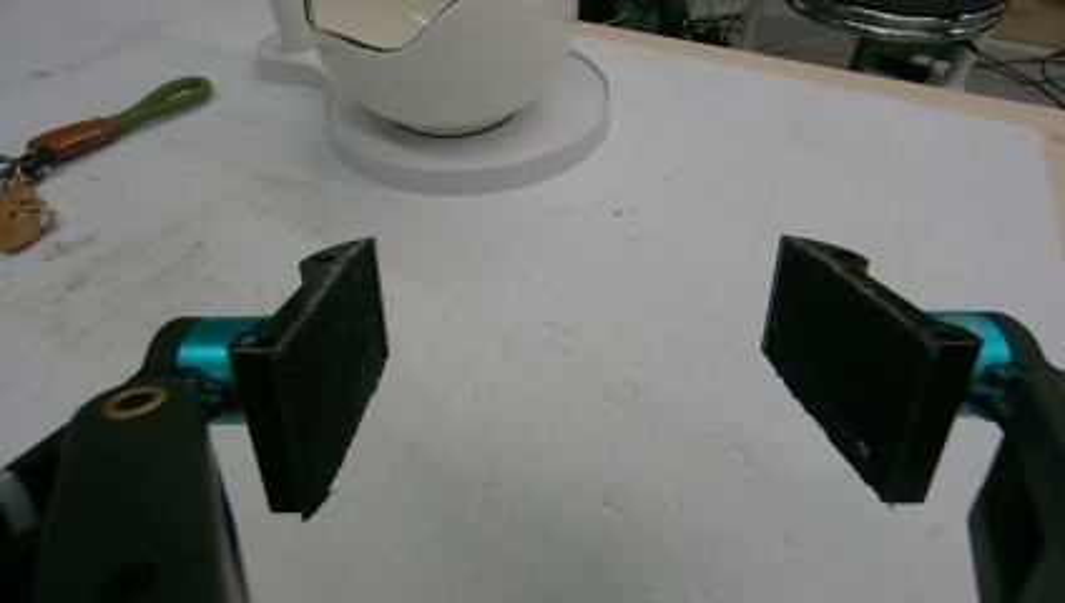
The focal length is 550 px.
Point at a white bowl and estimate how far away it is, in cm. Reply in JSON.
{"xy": [440, 64], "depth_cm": 23.4}
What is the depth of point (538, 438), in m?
0.183
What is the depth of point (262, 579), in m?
0.155
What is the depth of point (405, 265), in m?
0.242
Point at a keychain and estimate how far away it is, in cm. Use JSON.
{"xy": [28, 214], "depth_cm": 26.6}
